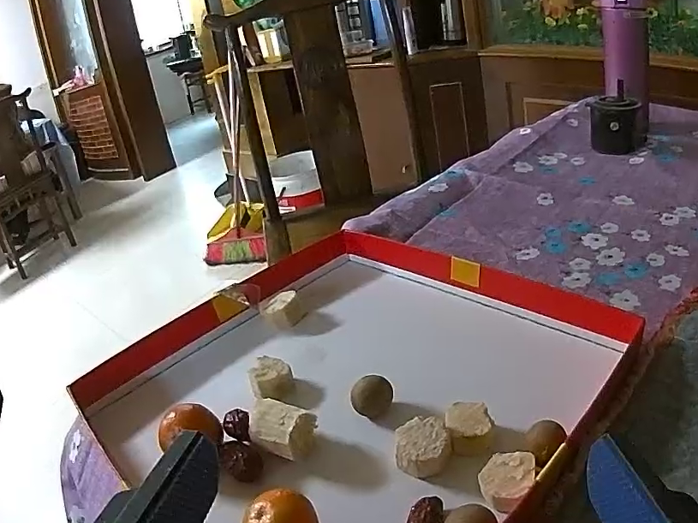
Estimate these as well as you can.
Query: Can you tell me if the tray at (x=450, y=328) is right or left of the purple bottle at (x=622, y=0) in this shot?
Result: left
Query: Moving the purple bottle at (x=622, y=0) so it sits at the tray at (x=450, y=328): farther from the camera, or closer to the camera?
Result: closer
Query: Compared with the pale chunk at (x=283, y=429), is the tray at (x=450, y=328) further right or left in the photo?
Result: right
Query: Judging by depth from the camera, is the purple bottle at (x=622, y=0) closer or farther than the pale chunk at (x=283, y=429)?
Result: farther
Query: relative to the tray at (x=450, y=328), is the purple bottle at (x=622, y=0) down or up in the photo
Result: up
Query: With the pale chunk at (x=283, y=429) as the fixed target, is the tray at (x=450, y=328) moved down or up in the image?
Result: down
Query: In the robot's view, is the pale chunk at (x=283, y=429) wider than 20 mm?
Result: yes
